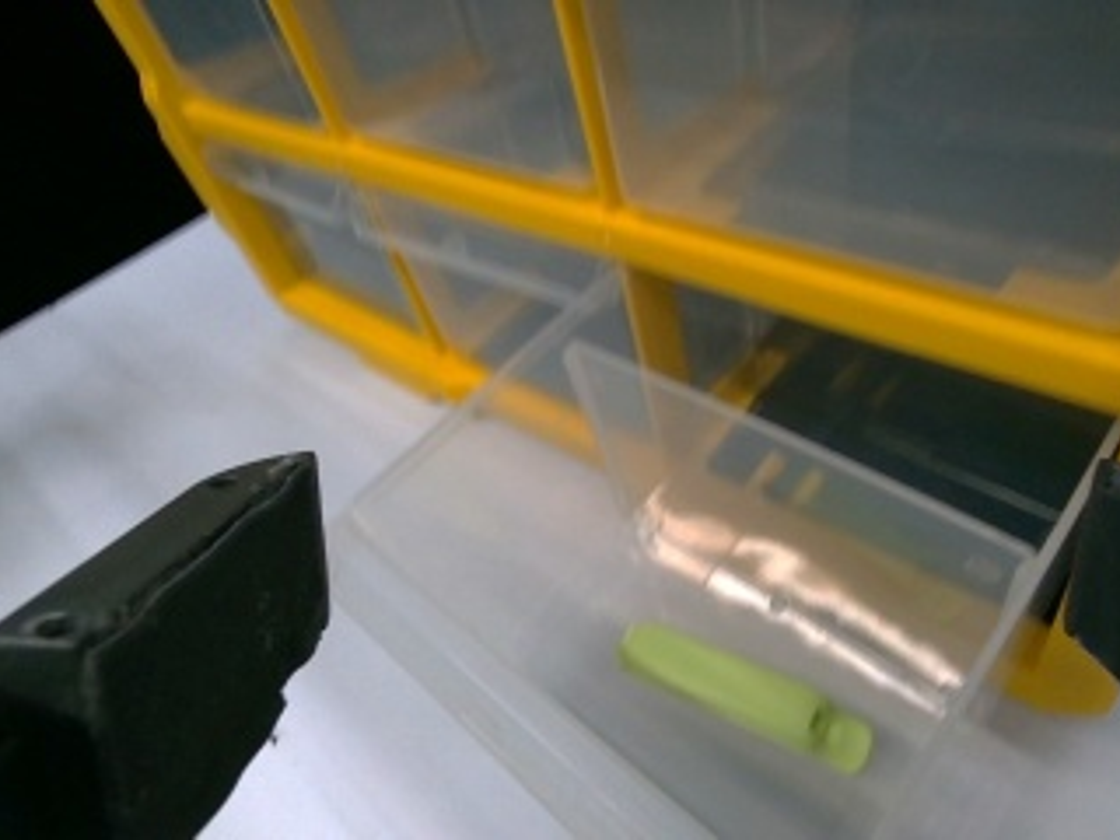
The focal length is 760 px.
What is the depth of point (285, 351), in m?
0.39
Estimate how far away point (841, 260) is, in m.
0.15
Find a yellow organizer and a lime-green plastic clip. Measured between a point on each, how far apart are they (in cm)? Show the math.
Yellow organizer: pixel (715, 145), depth: about 15.4 cm
Lime-green plastic clip: pixel (761, 698), depth: about 18.5 cm
Gap in the image plane: about 12.5 cm
Depth gap = 18.5 - 15.4 = 3.1 cm
Straight-line distance = sqrt(gap in the image plane^2 + depth gap^2) = sqrt(12.5^2 + 3.1^2) = 12.9 cm
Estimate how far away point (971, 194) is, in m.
0.12
